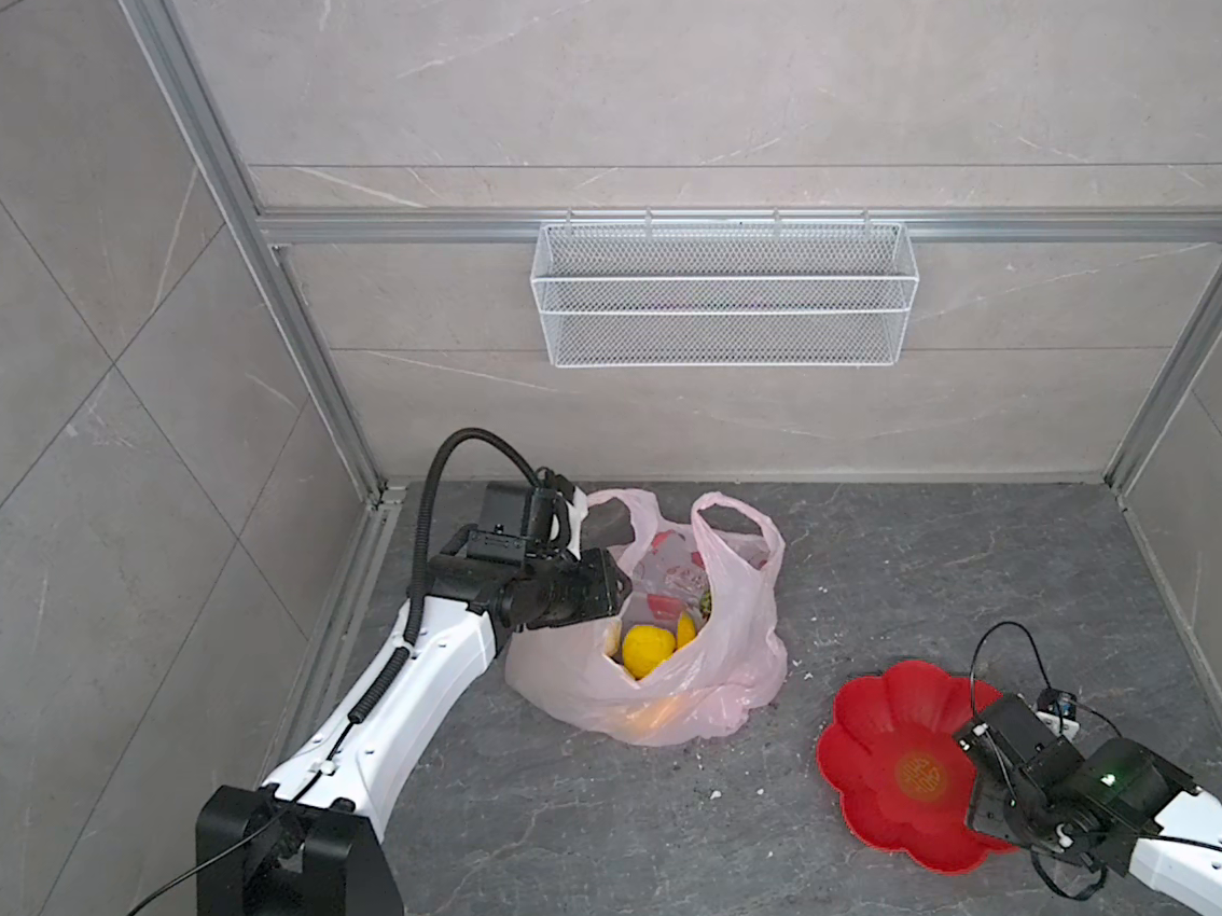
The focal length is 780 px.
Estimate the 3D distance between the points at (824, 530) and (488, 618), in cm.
69.3
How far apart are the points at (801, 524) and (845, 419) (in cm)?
17.0
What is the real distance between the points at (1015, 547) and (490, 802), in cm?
80.2
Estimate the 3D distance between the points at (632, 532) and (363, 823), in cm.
52.1
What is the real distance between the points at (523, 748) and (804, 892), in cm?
36.8
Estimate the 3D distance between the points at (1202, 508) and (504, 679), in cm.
97.0
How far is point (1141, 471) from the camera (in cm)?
123.3
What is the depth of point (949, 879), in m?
0.85
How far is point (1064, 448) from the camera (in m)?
1.24
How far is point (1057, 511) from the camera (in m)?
1.20
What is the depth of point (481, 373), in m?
1.12
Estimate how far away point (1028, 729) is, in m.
0.62
